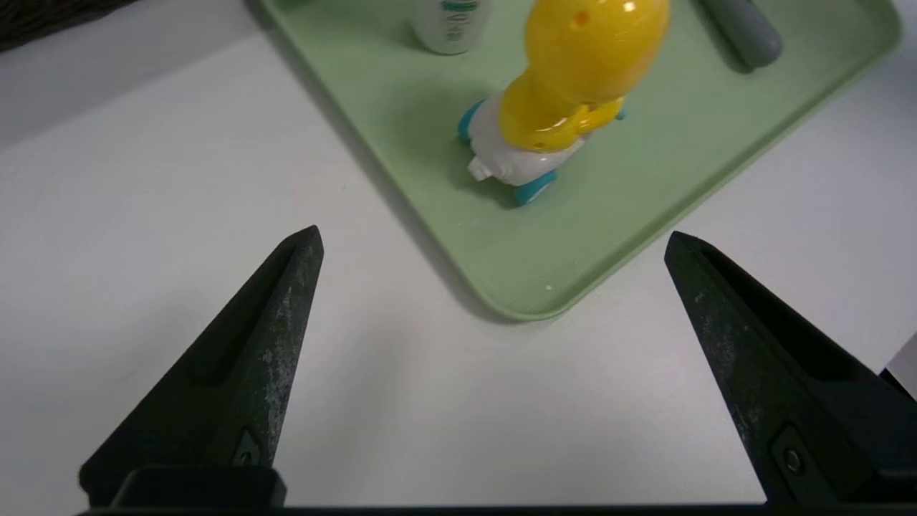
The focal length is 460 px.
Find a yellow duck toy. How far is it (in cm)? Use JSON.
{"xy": [593, 38], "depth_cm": 15.9}
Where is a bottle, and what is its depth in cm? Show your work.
Location: (450, 20)
Endpoints: (414, 27), (483, 27)
Apparent size = 483 − 414 = 69 px
Real size ≈ 3.9 cm
Distance from the camera = focal length × real size / apparent size = 460 × 3.9 / 69 = 26.0 cm
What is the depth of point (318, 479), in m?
0.206
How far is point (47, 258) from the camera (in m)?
0.212
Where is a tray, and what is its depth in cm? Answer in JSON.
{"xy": [533, 253], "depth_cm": 24.9}
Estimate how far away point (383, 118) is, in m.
0.256
